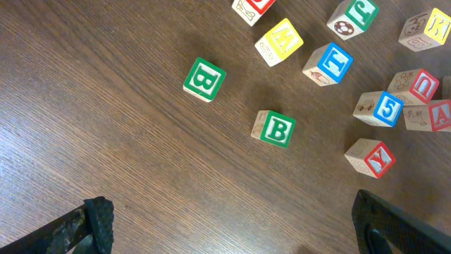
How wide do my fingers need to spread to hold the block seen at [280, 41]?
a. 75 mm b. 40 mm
b
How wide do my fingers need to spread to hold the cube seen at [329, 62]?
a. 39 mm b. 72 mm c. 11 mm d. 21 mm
a
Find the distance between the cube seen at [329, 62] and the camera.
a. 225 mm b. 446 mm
a
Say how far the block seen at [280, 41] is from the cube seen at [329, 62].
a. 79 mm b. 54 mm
b
